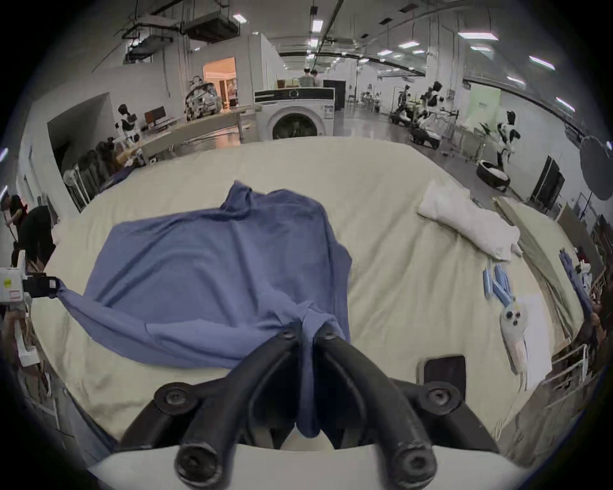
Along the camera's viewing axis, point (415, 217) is 36.8 cm out.
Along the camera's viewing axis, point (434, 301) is 23.1 cm out.
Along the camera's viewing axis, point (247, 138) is 123.8 cm out.
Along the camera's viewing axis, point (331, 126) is 119.4 cm out.
